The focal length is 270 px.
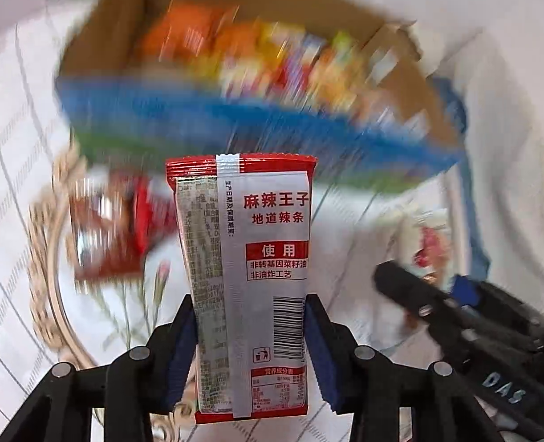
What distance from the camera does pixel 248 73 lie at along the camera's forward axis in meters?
0.253

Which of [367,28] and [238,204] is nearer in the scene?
[238,204]

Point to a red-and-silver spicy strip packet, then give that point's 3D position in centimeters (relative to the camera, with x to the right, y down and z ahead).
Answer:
[248,283], at (-0.9, 2.5, 10.7)

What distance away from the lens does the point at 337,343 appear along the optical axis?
0.292 ft

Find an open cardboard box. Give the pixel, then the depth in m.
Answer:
(105, 20), 0.158 m

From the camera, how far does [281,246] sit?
10.8 centimetres

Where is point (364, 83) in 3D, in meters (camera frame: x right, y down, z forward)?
(0.121, -0.171, 0.305)

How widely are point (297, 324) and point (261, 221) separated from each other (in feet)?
0.157

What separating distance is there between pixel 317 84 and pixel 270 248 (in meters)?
0.234

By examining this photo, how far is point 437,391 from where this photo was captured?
0.063 metres

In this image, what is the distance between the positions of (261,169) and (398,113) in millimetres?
270

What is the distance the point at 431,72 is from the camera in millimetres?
976

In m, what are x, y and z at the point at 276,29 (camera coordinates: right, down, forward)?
(0.013, -0.246, 0.294)

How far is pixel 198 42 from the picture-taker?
0.240 meters

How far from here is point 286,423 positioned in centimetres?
23.3

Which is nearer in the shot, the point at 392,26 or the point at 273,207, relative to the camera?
the point at 273,207

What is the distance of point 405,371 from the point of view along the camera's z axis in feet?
0.254
